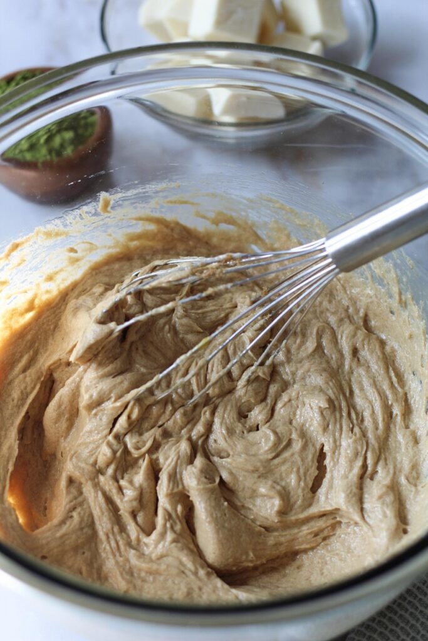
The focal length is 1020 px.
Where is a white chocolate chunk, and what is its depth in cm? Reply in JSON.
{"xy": [245, 105], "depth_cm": 48.4}
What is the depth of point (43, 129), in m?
0.458
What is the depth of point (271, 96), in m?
0.474
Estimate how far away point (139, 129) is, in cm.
47.4
